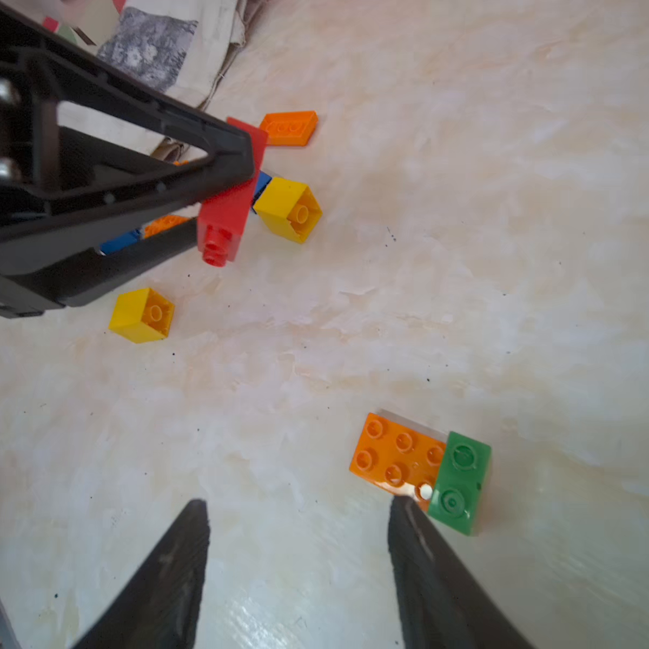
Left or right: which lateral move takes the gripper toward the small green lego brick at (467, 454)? Right
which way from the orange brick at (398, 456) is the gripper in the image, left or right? Left
